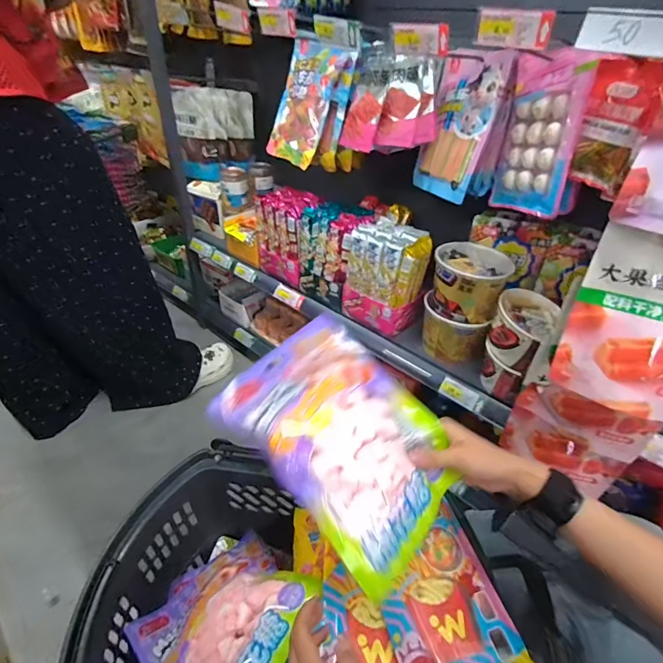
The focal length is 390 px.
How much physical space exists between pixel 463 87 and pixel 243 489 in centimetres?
87.7

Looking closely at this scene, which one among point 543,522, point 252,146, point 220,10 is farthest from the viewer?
point 252,146

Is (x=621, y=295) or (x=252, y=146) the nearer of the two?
(x=621, y=295)

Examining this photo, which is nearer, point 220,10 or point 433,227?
point 220,10

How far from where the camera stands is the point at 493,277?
0.73 meters

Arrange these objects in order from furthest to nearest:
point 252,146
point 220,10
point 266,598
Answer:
1. point 252,146
2. point 220,10
3. point 266,598

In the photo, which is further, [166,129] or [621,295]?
[166,129]

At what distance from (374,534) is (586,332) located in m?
0.38

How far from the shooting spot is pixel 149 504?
565 mm

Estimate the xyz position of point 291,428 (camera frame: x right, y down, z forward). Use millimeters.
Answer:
(-40, 97, 386)

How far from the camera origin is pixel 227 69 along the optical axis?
53.44 inches

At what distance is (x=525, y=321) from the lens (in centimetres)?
71.8

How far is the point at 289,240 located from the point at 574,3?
31.81 inches

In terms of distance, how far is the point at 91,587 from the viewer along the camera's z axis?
480mm

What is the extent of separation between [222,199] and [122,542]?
98.6cm

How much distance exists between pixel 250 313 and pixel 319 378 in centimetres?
94.2

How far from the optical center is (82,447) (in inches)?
47.85

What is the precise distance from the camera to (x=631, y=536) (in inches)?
14.98

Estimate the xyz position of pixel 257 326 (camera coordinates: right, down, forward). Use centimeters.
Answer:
(-25.1, -1.5, 131.7)

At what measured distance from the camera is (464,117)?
0.77m

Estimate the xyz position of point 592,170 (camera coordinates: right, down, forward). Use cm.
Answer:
(43.6, -26.8, 64.7)

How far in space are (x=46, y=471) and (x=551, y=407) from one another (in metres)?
1.34

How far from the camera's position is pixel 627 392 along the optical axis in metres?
0.50
